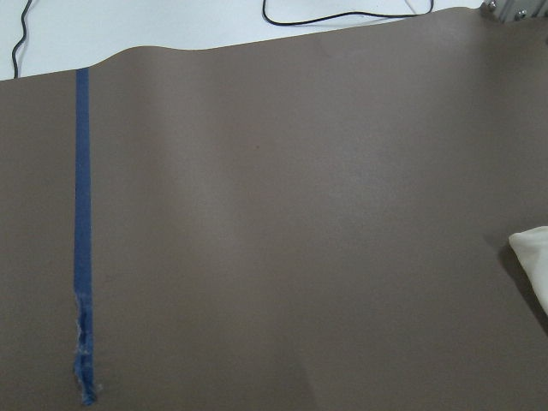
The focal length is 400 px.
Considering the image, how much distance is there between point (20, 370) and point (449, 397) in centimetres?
21.9

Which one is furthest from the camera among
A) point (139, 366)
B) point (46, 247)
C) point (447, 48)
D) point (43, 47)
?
point (43, 47)

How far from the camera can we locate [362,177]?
27.2cm

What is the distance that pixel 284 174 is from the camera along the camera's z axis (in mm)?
273

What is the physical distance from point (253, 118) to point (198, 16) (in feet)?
1.06

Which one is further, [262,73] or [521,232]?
[262,73]

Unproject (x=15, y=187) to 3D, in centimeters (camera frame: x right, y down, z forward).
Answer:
(-17.2, -1.4, 26.4)

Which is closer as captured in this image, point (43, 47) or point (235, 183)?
point (235, 183)

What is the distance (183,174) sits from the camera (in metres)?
0.27

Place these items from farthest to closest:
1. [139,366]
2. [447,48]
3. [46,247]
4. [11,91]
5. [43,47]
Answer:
[43,47] > [447,48] > [11,91] > [46,247] > [139,366]

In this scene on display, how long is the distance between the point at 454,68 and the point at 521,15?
9.3 centimetres

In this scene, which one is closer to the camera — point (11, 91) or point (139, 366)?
point (139, 366)

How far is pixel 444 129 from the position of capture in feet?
0.97

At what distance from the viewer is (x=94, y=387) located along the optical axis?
0.20 m

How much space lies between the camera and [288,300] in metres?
0.23

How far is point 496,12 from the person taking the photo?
360 mm

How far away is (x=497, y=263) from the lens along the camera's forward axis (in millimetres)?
239

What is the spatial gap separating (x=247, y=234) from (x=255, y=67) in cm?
15.7

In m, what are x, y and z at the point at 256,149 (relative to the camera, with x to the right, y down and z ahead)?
(-0.013, -0.042, 0.284)

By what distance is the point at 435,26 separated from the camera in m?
0.36

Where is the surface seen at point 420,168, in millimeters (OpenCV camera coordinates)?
(102, -28, 277)

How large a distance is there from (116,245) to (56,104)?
0.14 meters

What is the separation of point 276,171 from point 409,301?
0.12m
